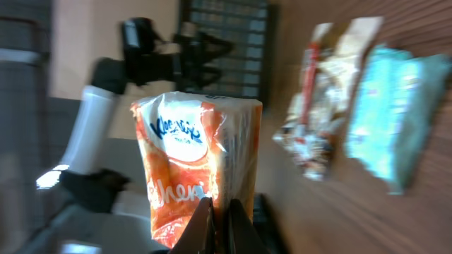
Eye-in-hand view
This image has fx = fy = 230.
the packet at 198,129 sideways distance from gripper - Left by 1.0 centimeters
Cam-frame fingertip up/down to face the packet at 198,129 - Up
